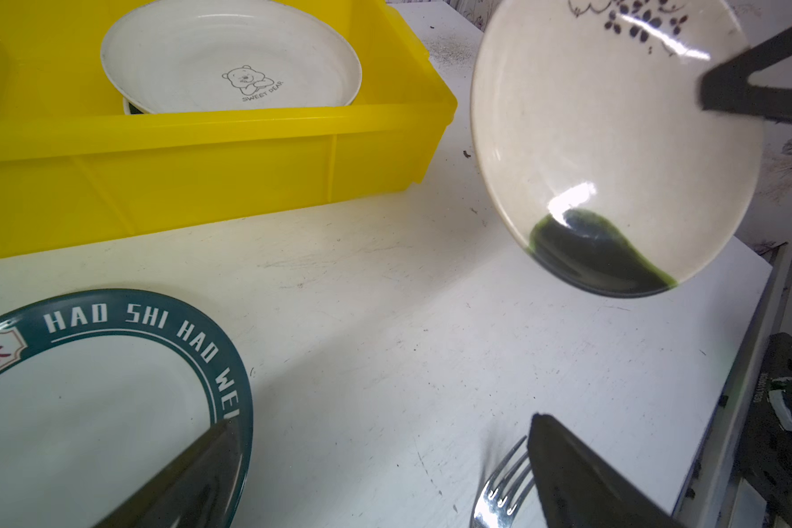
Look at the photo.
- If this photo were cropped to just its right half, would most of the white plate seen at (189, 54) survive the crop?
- No.
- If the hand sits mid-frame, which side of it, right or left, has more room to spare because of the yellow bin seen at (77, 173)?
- Right.
